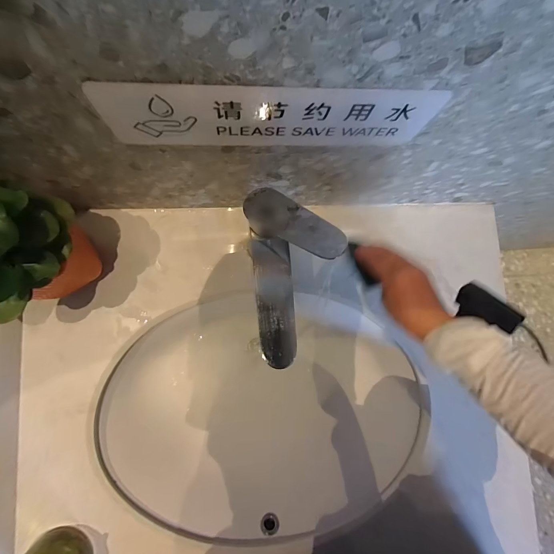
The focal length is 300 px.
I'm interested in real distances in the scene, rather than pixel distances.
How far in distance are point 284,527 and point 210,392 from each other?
0.25 meters

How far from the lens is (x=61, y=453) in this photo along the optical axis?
43.6cm

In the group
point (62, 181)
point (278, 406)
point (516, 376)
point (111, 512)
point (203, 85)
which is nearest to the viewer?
point (203, 85)

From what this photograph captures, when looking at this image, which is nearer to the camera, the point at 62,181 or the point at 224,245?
the point at 62,181

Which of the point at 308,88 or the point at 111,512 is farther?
the point at 111,512

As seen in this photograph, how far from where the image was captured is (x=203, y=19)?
17.7cm

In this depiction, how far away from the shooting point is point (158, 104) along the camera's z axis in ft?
0.80

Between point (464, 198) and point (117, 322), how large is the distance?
0.60m

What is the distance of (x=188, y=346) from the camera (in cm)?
59.0

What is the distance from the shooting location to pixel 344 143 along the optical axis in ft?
1.04

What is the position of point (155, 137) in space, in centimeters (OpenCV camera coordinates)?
(-11.7, -13.5, 28.9)

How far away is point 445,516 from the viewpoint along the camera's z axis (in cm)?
47.4

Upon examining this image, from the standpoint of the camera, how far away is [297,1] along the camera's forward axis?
0.559ft

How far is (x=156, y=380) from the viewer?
0.54m

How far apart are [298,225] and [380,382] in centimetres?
40.2

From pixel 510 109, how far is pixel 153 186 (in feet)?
1.32

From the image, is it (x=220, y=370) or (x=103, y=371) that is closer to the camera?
(x=103, y=371)

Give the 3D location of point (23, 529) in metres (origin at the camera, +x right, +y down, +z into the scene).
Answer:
(-0.352, 0.350, 0.415)

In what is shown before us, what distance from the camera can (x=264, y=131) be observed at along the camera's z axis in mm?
287

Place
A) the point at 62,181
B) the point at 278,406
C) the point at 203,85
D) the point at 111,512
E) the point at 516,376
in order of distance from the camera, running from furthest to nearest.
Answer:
the point at 278,406, the point at 111,512, the point at 62,181, the point at 516,376, the point at 203,85

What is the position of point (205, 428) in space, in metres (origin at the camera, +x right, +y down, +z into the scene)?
(-0.135, 0.284, 0.562)

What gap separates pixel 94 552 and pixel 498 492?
62.2 centimetres

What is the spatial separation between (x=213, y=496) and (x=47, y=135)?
21.93 inches
